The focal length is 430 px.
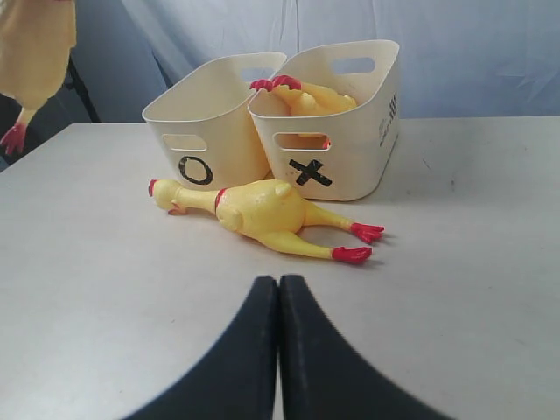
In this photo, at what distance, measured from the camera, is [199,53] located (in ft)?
3.524

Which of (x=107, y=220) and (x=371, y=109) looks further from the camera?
(x=107, y=220)

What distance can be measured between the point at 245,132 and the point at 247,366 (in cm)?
55.9

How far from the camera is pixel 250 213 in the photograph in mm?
553

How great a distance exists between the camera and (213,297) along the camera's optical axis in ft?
1.709

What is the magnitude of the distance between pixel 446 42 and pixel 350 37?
0.179m

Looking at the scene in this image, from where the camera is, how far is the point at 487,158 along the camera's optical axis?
0.612 m

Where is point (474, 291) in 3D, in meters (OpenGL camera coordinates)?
(0.199, -0.102, -0.441)

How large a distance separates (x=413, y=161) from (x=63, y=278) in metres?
0.539

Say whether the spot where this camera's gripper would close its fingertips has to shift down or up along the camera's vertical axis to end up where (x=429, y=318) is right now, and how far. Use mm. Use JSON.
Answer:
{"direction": "down", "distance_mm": 94}

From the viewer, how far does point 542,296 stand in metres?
0.419

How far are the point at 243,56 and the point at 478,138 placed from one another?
1.395 ft

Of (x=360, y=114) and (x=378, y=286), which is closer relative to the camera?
(x=378, y=286)

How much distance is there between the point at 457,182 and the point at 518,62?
316 mm

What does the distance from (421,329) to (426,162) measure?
291 mm

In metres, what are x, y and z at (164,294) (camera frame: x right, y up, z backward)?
(-0.143, -0.129, -0.545)

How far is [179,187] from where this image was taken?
0.671 meters

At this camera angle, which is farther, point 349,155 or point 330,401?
point 349,155

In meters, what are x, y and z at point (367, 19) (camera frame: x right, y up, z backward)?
(0.167, 0.322, -0.813)

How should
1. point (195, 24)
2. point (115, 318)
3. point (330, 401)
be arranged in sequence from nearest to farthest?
1. point (330, 401)
2. point (115, 318)
3. point (195, 24)

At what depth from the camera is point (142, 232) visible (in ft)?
2.199

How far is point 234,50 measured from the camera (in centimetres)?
100.5

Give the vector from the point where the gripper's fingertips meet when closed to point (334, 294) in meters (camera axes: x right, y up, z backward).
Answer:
(0.063, -0.082, -0.360)

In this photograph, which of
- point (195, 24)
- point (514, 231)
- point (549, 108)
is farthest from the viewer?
point (195, 24)

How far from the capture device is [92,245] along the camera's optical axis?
674 mm

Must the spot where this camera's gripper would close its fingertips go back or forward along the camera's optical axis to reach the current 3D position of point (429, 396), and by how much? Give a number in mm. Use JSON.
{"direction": "forward", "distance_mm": 249}

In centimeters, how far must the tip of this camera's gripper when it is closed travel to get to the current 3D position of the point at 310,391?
5.5
